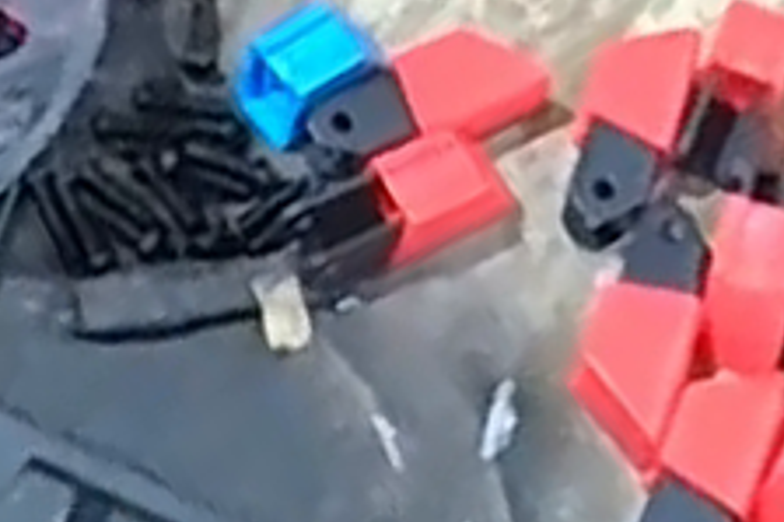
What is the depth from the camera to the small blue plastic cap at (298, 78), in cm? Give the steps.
Edge pixels: (246, 126), (352, 20)
True size across the view ≈ 5.2 cm
Size in the image = √((352 - 246)² + (126 - 20)²) = 150 px
Focal length ≈ 2120 px
Depth = focal length × true size / size in the image = 2120 × 5.2 / 150 = 73.5 cm
